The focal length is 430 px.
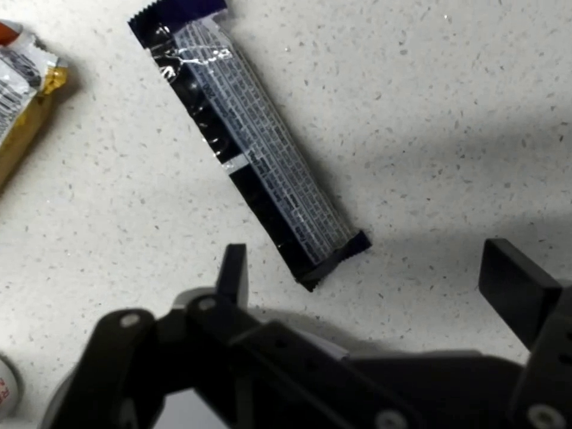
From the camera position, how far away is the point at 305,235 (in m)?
0.224

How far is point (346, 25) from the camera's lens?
8.16 inches

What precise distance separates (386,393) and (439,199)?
0.568 feet

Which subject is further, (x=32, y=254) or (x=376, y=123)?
(x=32, y=254)

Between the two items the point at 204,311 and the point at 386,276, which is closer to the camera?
the point at 204,311

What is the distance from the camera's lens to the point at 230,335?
100 millimetres

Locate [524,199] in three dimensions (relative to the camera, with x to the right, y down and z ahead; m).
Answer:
(0.125, -0.008, 0.229)

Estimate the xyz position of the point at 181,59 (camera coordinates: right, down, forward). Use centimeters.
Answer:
(-4.9, -7.2, 20.0)

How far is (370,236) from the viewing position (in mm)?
241

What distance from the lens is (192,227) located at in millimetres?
246

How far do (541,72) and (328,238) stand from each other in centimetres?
13.0

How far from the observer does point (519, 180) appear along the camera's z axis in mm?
226

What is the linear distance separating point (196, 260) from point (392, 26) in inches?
6.37

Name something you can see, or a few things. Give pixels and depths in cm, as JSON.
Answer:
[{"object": "dark-wrapped bar", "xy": [260, 149], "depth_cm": 21.0}]

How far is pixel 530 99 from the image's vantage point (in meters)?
0.213

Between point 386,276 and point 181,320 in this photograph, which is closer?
point 181,320

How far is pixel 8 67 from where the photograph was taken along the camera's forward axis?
20.1 centimetres

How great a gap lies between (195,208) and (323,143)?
0.079 m
